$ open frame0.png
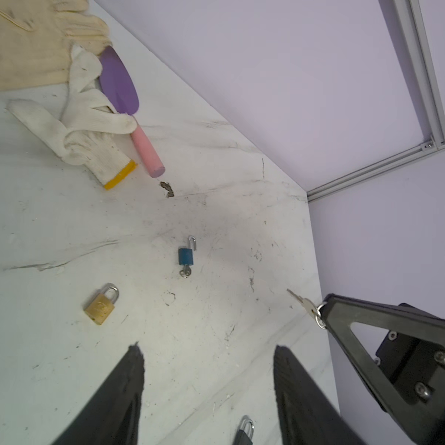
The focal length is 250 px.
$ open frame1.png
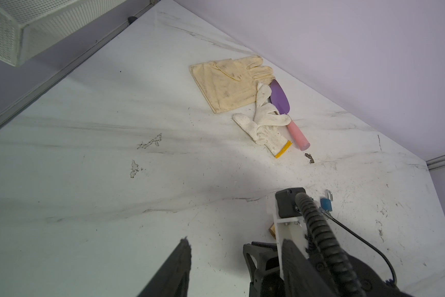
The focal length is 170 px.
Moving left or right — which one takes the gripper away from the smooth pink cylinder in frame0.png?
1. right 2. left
1. right
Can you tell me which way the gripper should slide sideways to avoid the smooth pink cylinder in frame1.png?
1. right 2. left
2. left
